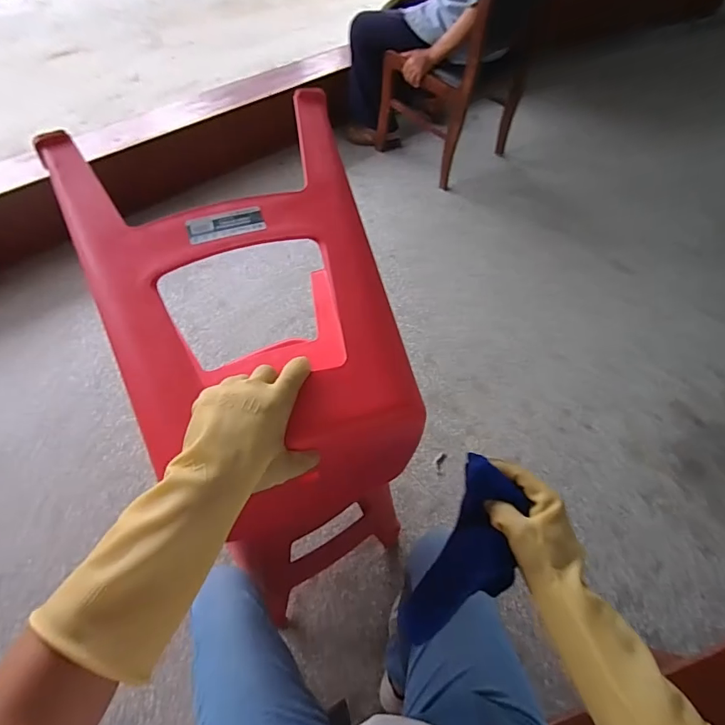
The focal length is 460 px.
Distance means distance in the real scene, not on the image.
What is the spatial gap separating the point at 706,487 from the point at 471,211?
4.387 ft

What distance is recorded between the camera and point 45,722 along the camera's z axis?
0.868ft

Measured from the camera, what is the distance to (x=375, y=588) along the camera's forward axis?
1150mm

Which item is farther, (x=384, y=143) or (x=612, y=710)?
(x=384, y=143)

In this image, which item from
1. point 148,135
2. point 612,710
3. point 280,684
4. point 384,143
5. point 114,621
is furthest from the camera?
point 384,143

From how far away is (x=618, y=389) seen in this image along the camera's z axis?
1517mm

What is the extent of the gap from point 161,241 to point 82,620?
1.200 ft

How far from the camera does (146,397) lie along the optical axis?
1.493 feet

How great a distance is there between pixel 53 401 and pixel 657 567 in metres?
1.78

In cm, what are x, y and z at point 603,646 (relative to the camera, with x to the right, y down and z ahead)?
(20.1, 23.6, 38.1)

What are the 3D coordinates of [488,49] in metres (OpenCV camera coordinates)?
(0.548, -1.362, 1.990)

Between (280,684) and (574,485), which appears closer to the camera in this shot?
(280,684)

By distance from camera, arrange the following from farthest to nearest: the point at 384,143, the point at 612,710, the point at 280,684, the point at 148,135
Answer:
the point at 384,143, the point at 148,135, the point at 280,684, the point at 612,710

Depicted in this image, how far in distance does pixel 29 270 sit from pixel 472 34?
6.656 feet

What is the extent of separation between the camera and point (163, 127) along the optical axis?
1886 mm

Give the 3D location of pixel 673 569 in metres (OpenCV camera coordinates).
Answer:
(0.810, 0.538, 1.192)

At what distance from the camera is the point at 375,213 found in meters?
2.01

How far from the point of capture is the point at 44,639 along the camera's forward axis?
0.916 ft

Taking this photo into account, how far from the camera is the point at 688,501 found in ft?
4.29

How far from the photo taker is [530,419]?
4.582 feet

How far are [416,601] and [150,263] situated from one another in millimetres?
491

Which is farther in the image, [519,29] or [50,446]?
[519,29]

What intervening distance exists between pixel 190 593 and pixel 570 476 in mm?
1254
